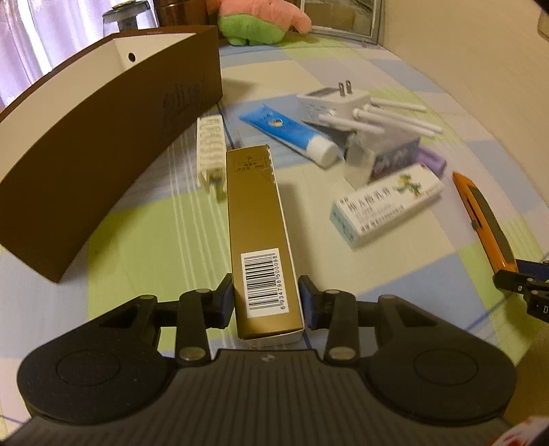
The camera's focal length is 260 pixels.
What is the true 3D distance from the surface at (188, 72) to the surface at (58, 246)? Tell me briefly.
Approximately 9.3 inches.
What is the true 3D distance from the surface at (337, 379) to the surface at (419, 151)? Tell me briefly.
Approximately 10.8 inches.
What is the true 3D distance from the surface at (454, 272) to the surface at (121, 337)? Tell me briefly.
Approximately 10.1 inches.
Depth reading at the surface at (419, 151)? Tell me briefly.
Approximately 9.7 inches.
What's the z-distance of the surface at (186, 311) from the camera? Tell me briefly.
Looks like 3.3 inches.
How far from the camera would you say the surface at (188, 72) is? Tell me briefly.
10.2 inches, roughly.
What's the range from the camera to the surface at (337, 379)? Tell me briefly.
I'd estimate 2.0 inches.
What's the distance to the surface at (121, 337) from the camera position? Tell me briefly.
Roughly 2.4 inches.
